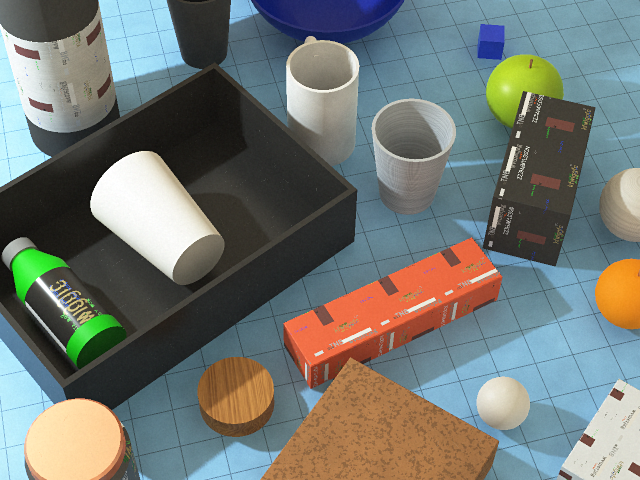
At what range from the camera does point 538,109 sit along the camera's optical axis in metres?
1.07

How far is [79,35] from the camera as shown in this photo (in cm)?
101.4

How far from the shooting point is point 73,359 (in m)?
0.96

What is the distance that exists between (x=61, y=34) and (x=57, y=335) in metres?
0.26

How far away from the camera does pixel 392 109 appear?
1.06 meters

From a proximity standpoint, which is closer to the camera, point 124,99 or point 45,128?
point 45,128

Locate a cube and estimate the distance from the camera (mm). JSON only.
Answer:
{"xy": [491, 41], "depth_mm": 1195}

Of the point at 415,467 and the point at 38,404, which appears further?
the point at 38,404

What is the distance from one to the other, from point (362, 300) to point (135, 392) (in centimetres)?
20.4

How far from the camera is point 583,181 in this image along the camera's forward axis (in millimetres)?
1119

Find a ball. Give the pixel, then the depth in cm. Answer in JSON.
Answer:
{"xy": [503, 403], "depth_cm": 93.2}

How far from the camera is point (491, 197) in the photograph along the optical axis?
3.630 feet

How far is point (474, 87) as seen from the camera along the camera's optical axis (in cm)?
119.0

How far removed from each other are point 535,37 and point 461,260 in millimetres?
332

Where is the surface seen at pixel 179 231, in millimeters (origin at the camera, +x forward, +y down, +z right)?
(990, -7, -118)

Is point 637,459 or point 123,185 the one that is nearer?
point 637,459

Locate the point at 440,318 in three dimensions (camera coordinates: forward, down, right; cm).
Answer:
(100.7, 6.7, 10.3)

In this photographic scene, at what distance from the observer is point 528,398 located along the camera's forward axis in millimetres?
945

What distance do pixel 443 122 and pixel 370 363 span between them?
0.23 m
